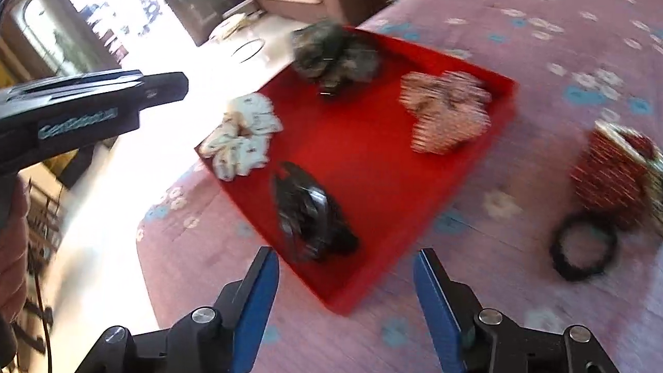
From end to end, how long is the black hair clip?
0.083 m
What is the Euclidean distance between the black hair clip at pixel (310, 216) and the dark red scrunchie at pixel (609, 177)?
0.217 m
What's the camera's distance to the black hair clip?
0.220 m
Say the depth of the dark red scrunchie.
0.164 m
